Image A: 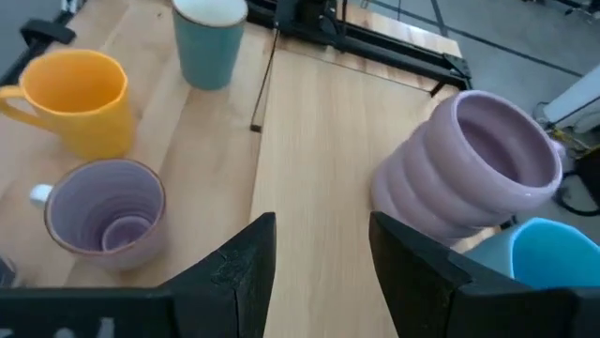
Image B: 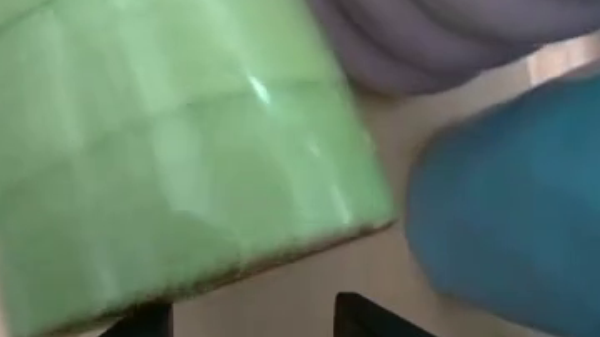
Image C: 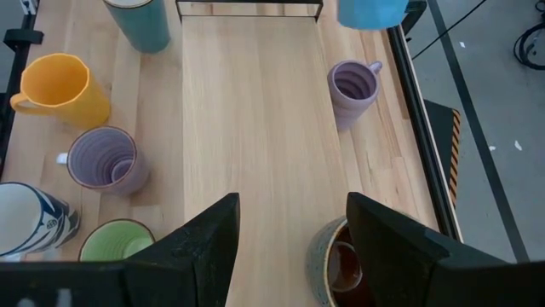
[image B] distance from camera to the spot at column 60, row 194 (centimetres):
8.3
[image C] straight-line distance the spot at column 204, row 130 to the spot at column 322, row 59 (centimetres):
19.5
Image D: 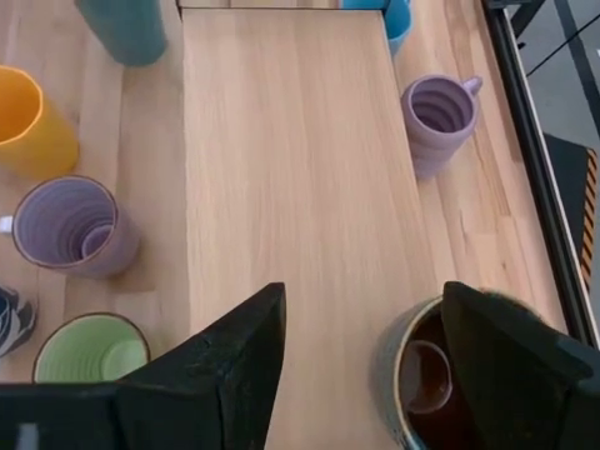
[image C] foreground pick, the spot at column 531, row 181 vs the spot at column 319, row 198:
spot at column 319, row 198
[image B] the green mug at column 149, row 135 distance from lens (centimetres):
8.4
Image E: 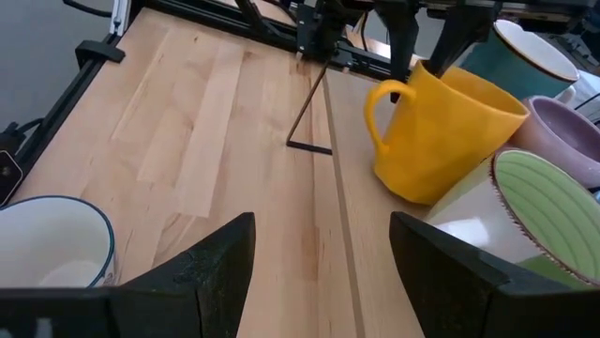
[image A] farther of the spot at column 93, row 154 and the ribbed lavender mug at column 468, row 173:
spot at column 93, row 154
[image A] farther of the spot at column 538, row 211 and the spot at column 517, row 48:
spot at column 517, row 48
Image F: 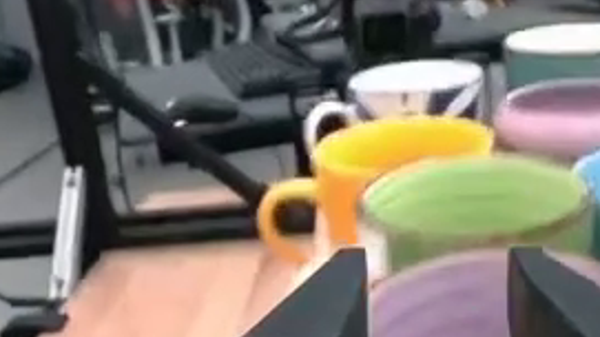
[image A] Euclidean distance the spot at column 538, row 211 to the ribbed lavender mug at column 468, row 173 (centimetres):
210.4
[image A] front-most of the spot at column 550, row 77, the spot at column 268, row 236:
spot at column 268, row 236
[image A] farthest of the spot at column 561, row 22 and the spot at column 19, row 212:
spot at column 561, row 22
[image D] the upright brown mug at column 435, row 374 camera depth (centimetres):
30.1
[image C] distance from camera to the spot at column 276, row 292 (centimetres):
29.1
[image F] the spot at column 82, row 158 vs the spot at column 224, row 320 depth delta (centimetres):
14.4
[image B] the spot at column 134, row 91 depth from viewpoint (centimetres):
8.5
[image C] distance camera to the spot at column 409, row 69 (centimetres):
57.9
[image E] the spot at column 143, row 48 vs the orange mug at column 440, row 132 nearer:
orange mug at column 440, row 132
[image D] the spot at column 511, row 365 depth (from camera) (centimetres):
7.1
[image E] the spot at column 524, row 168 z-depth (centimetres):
20.2
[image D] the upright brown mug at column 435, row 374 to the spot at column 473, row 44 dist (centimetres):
50.7
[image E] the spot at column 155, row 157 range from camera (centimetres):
39.2
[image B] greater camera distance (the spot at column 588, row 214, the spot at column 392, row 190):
spot at column 392, row 190
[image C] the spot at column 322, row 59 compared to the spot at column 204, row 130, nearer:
spot at column 204, row 130
